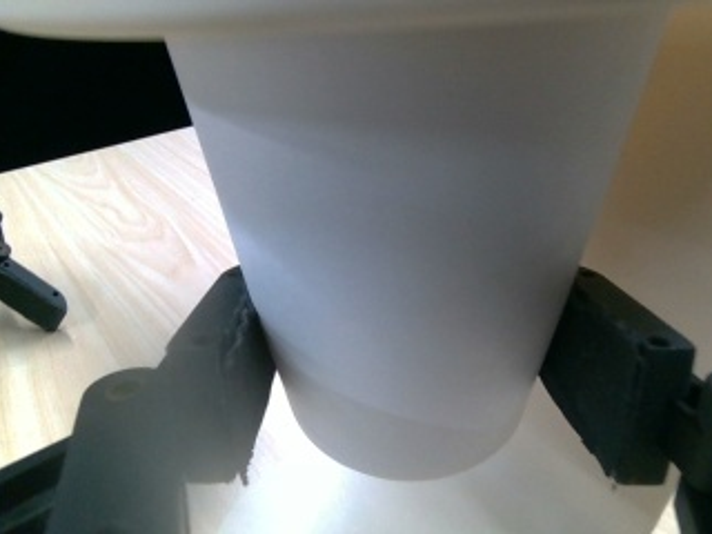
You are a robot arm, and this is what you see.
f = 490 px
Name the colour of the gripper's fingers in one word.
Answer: Black
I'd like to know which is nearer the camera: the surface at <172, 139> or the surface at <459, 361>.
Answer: The closer one is the surface at <459, 361>.
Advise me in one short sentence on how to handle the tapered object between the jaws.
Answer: Grip its sides gently and evenly so it isn't crushed or tipped.
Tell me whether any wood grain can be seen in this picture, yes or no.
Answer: Yes, it can.
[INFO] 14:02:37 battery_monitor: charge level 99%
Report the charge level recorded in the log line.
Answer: 99%
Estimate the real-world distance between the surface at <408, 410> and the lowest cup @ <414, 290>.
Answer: That's roughly 0.025m.
